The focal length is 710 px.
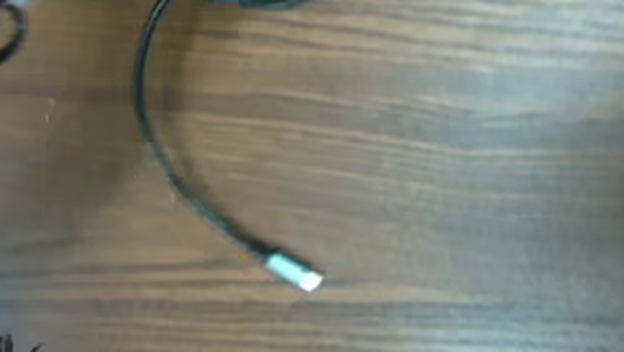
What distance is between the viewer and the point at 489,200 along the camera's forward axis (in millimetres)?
332

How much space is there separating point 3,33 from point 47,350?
20.1cm

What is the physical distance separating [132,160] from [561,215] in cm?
24.0

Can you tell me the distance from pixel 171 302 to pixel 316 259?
0.326 ft

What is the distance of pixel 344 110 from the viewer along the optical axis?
35.5 cm

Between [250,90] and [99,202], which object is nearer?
[250,90]

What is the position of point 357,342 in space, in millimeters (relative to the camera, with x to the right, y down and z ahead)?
(25, 86, 377)

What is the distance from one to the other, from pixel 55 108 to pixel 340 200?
0.190 metres

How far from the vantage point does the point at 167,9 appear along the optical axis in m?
0.390

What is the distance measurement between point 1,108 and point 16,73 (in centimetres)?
2.6

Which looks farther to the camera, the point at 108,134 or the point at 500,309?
the point at 108,134

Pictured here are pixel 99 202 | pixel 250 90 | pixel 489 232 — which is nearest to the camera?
pixel 489 232

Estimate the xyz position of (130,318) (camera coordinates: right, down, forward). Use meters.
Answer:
(-0.107, 0.083, 0.441)

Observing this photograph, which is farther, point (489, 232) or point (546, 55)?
point (489, 232)

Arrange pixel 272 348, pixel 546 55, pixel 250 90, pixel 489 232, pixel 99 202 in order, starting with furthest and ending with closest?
pixel 99 202
pixel 272 348
pixel 250 90
pixel 489 232
pixel 546 55

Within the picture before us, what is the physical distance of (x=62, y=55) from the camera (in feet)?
1.404

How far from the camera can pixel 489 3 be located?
1.030 feet

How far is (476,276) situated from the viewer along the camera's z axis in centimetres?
34.2

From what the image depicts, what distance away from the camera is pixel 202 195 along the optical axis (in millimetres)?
402

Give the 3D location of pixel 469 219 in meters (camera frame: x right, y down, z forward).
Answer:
(0.076, 0.021, 0.338)

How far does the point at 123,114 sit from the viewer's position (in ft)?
1.364

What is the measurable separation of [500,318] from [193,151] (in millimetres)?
185

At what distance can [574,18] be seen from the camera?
299mm
